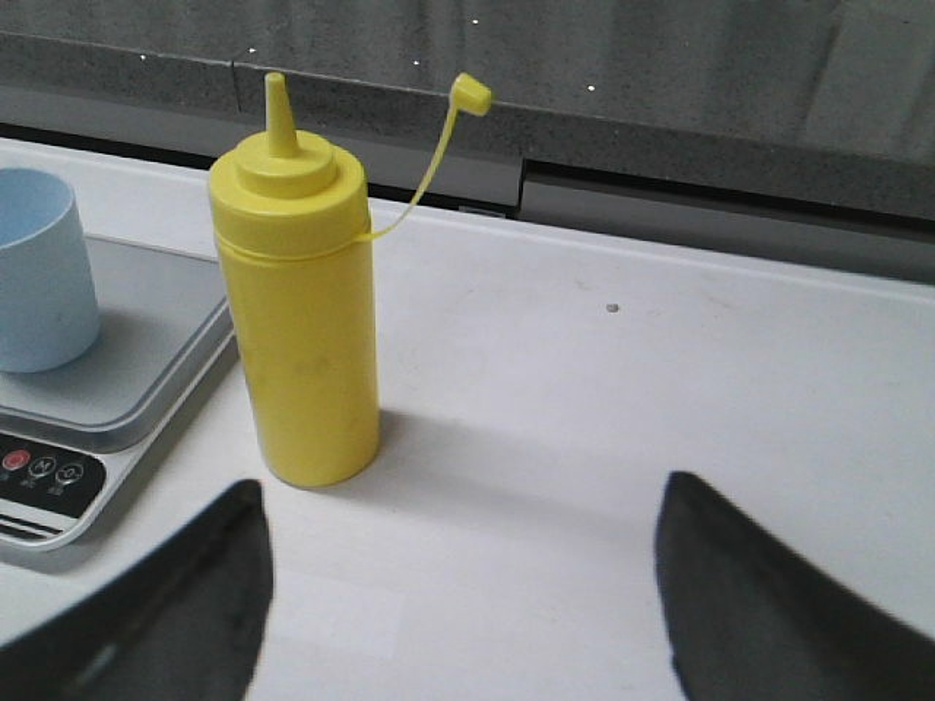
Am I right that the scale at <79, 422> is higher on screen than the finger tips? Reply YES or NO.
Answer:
YES
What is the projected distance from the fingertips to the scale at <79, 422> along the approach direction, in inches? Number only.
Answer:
8.2
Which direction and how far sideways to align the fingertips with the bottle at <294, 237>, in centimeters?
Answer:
left: 6.5
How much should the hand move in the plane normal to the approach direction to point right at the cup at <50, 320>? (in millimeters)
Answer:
left: 201, down: 44
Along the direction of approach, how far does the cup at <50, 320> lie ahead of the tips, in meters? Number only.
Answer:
0.226
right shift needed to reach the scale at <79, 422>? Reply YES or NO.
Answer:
NO
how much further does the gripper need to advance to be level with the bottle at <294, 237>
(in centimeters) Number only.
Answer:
15.6
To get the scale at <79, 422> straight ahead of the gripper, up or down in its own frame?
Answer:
down
